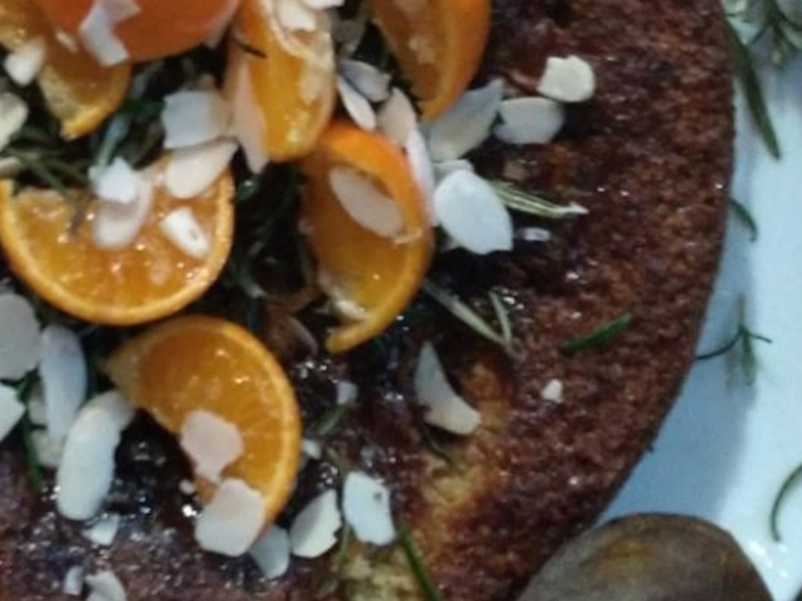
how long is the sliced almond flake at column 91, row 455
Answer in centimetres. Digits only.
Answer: 2.7
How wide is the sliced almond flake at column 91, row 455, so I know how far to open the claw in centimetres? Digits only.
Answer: 1.0
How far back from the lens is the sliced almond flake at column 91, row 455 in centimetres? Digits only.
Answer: 46.6
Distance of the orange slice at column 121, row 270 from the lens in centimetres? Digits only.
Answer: 45.7
